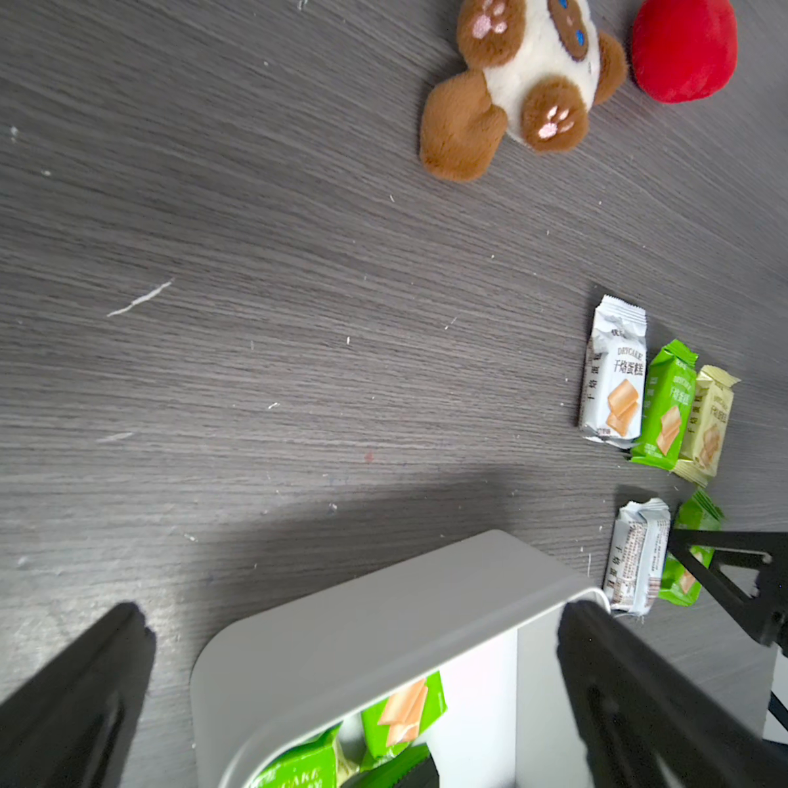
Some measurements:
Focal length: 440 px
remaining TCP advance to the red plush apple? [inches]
9.5 in.
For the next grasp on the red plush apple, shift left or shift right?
Hmm, right.
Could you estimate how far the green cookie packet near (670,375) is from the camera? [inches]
11.7 in from the camera.
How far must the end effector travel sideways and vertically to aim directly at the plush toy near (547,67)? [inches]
Correction is 3.5 in to the right and 4.6 in up.
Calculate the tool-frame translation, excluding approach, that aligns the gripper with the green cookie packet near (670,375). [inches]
The sideways and vertical offset from the gripper's axis to the green cookie packet near (670,375) is 8.8 in to the right and 1.7 in down.
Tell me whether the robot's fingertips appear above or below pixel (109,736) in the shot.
In the shot, the robot's fingertips are above pixel (109,736).
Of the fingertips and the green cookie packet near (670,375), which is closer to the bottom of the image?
The fingertips are nearer the bottom of the image than the green cookie packet near (670,375).
